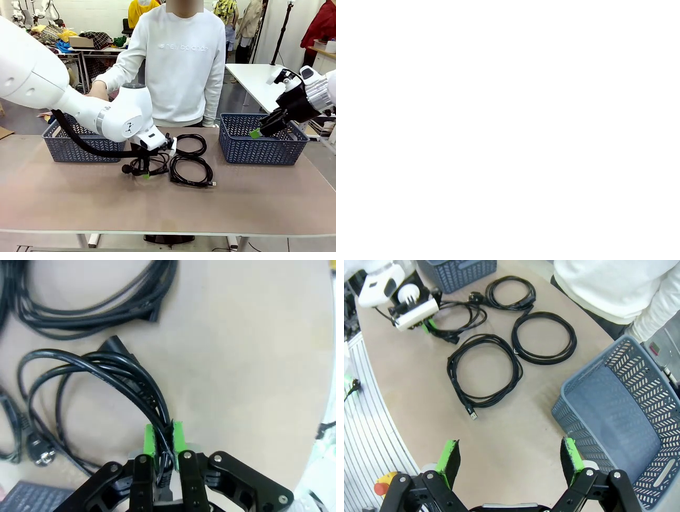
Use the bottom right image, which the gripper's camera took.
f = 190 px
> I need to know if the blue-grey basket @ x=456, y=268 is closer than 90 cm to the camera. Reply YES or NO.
YES
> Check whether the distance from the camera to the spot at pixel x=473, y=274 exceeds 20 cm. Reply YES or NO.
YES
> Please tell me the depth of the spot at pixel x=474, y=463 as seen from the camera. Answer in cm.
36.9 cm
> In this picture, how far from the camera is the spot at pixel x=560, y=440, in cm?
39.0 cm
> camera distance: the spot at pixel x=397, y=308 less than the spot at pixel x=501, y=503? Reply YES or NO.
YES
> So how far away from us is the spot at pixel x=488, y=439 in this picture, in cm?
38.6 cm
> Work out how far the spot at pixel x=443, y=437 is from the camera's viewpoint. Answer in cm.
38.4 cm
